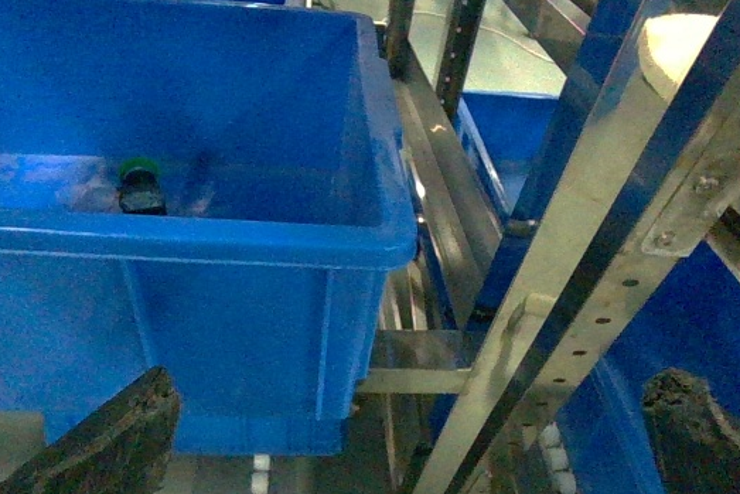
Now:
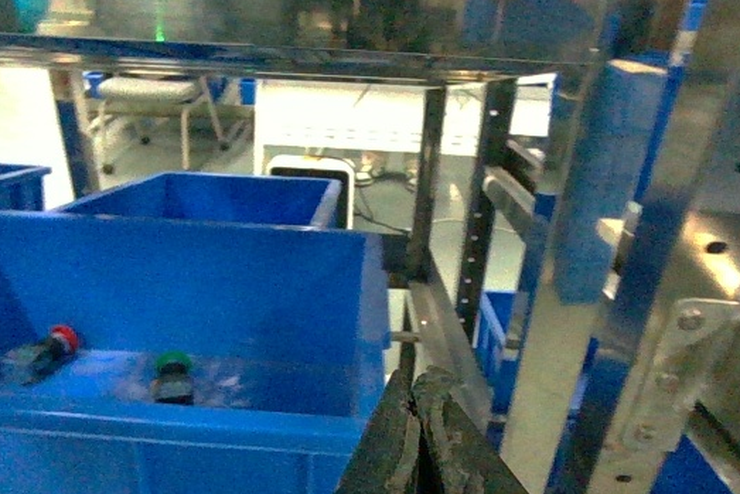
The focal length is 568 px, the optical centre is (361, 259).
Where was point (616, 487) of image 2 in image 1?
[620, 291]
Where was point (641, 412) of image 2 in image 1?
[667, 219]
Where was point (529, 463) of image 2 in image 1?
[550, 272]
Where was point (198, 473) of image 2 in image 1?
[199, 291]
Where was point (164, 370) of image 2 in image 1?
[129, 178]
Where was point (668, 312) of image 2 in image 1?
[730, 110]
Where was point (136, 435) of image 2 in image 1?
[124, 252]
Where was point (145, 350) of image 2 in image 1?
[101, 155]
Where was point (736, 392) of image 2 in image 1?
out of view
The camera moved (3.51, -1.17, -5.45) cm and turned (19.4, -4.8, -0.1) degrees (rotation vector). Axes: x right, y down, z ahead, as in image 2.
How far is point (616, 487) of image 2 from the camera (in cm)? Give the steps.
In image 1: (620, 291)
Lens distortion: small
With the camera's turn undone = (620, 291) rotated by (-19.4, 4.8, 0.1) degrees = (705, 503)
Shift in x = 705 - 616 = 89 px
Pixels from centre = 705 - 361 = 344 px
Depth = (focal length × move right - pixels from centre × move ahead) / shift = (568 × 3.51 - 344 × (-5.45)) / 89 = (1993.68 - (-1874.8)) / 89 = 3868.48 / 89 = 43.5 cm
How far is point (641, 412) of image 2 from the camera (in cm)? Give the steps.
In image 1: (667, 219)
Lens distortion: small
With the camera's turn undone = (667, 219) rotated by (-19.4, 4.8, 0.1) degrees = (744, 419)
Shift in x = 744 - 641 = 103 px
Pixels from centre = 744 - 361 = 383 px
Depth = (focal length × move right - pixels from centre × move ahead) / shift = (568 × 3.51 - 383 × (-5.45)) / 103 = (1993.68 - (-2087.35)) / 103 = 4081.03 / 103 = 39.6 cm
